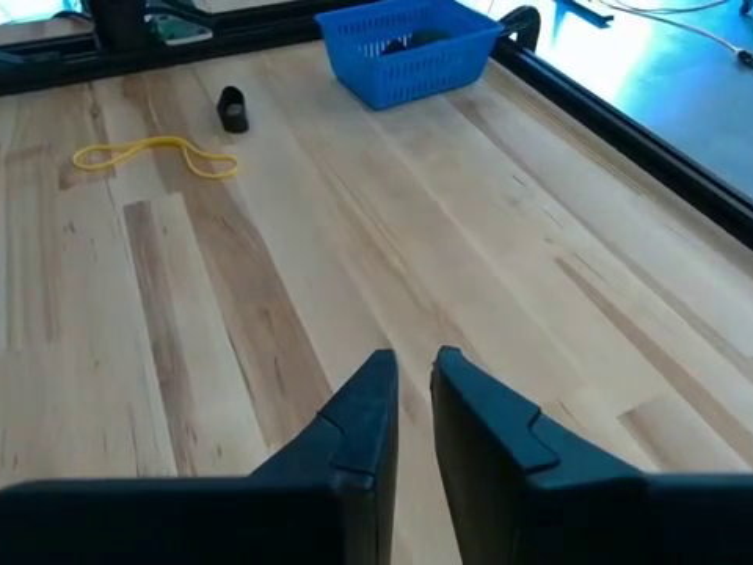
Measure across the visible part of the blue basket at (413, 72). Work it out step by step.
Physical span ≈ 16.3 cm
Edge pixels: (331, 65), (499, 31)
Apparent span = √((499 - 331)² + (65 - 31)²) = 171 px
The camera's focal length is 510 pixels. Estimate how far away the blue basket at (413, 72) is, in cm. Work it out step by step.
Depth = focal length × physical span / apparent span = 510 × 16.3 / 171 = 48.6 cm
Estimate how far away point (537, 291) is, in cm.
33.7
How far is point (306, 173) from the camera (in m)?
0.418
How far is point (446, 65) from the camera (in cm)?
48.2
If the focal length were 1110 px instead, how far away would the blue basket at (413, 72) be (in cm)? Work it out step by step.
Depth = focal length × physical span / apparent span = 1110 × 16.3 / 171 = 105.8 cm
